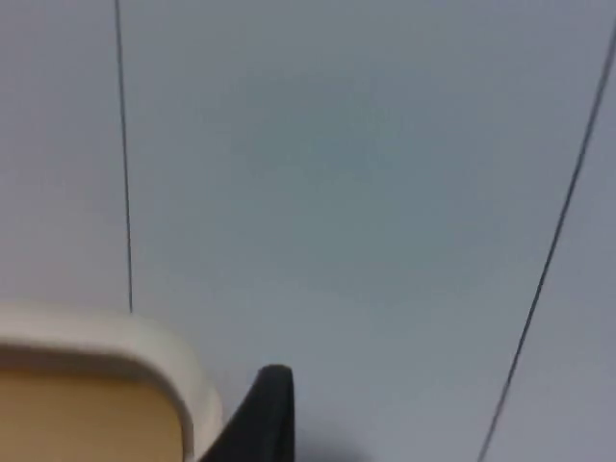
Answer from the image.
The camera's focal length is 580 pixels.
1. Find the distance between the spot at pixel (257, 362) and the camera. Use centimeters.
59.3 cm, roughly.
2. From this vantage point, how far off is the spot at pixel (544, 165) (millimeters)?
I'd estimate 453 mm.
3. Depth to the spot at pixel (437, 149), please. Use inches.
The spot at pixel (437, 149) sits about 18.1 in away.
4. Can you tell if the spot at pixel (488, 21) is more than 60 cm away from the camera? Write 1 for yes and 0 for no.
0
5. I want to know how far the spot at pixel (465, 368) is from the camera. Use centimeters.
The spot at pixel (465, 368) sits about 55.8 cm away.
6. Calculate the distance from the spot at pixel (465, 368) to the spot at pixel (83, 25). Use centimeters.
45.2 cm or so.
